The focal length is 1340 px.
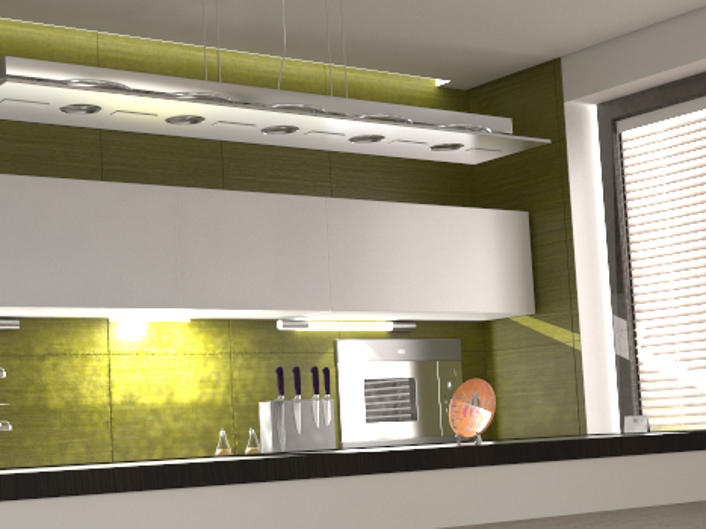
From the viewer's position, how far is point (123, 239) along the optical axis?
4.51 m

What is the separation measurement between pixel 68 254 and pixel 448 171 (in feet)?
6.81

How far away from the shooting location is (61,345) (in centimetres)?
468

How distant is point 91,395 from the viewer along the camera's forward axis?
4.73 metres

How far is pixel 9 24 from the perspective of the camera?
4.73 m

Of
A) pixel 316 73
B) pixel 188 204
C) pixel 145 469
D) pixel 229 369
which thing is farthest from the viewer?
pixel 316 73

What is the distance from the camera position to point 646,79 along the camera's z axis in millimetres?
5287

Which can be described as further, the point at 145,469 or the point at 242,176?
the point at 242,176

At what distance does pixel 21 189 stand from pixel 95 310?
1.61 ft

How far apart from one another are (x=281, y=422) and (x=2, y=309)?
122 cm

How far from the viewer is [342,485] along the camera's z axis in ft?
10.2

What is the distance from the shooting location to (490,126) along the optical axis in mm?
3946

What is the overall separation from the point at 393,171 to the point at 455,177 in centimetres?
35

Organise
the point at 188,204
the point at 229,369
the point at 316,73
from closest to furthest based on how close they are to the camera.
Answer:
the point at 188,204 < the point at 229,369 < the point at 316,73

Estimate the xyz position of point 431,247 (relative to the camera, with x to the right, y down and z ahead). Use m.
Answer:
(0.31, -0.07, 5.35)

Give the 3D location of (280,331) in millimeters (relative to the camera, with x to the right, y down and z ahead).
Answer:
(-286, 265, 5259)

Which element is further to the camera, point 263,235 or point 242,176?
point 242,176

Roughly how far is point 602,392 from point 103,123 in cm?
284

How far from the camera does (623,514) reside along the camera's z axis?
3961 millimetres

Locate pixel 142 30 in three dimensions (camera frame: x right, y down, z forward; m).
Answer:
(-0.77, -0.85, 4.87)

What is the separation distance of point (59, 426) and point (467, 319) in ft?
6.32

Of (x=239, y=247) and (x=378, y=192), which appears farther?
(x=378, y=192)

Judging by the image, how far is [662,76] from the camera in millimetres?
5254
